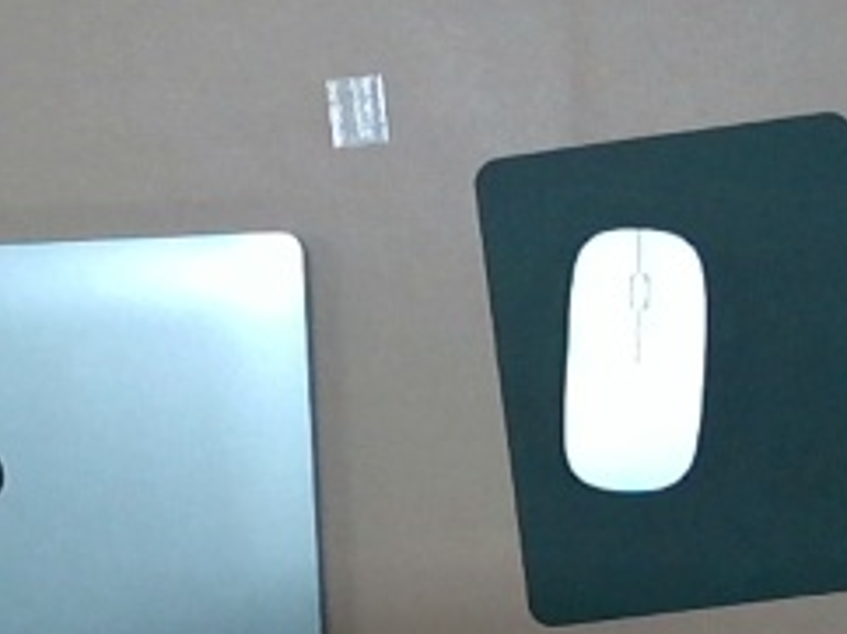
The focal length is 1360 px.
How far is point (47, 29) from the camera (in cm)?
59.6
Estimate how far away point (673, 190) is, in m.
0.585
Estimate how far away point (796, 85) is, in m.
0.578
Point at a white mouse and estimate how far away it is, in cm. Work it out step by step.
Pixel: (642, 288)
Edges: (635, 229), (635, 492)
Apparent size = 492 - 229 = 263 px
Real size: about 11.5 cm
Depth = focal length * real size / apparent size = 1360 * 11.5 / 263 = 59.5 cm
